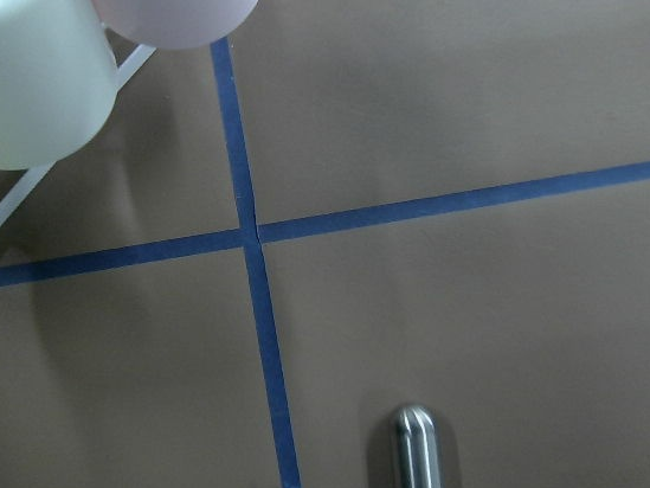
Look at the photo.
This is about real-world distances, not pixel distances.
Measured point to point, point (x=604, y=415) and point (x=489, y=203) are 0.13 m apart.
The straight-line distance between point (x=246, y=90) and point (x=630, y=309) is 0.24 m.
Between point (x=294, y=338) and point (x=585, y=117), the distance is 0.20 m.
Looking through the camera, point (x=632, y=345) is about 0.30 m away.
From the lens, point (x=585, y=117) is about 0.30 m away.
